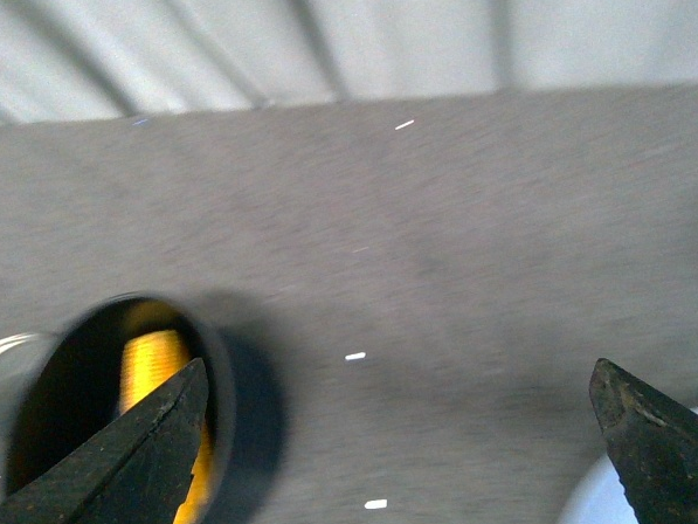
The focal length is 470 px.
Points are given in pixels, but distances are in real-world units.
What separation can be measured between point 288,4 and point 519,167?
21.2cm

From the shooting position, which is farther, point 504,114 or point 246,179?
point 246,179

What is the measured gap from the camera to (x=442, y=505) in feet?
0.907

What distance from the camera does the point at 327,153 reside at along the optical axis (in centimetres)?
41.9

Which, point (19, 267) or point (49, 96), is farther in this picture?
point (49, 96)

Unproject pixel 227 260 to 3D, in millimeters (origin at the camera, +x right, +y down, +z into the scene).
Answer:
(-106, -2, 408)

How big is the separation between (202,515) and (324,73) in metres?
0.352

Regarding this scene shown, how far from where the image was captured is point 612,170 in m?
0.324

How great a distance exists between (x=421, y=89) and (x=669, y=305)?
0.820 ft

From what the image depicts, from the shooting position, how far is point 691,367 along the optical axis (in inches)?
10.18

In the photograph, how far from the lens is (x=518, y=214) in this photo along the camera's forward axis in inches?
13.20

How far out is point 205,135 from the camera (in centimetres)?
48.5

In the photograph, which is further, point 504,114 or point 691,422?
point 504,114

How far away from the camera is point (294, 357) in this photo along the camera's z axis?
34.8cm

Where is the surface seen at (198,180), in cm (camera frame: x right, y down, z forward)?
(-14.9, -8.0, 46.1)

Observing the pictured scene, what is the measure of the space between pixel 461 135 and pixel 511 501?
0.267 meters

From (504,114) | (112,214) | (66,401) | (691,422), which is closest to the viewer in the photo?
(691,422)

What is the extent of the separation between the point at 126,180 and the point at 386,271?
0.319 meters

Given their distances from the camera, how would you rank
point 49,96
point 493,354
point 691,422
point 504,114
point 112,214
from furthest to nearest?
point 49,96, point 112,214, point 504,114, point 493,354, point 691,422

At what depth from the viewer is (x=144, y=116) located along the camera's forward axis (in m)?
0.534

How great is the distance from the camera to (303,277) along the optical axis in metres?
0.375

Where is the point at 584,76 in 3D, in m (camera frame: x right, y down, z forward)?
(0.182, -0.144, 0.360)
